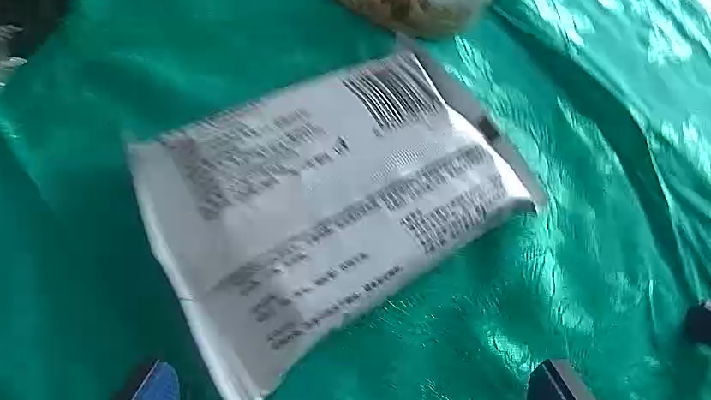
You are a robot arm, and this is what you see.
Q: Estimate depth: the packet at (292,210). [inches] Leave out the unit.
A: 6.0
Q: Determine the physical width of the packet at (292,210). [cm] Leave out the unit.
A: 7.4
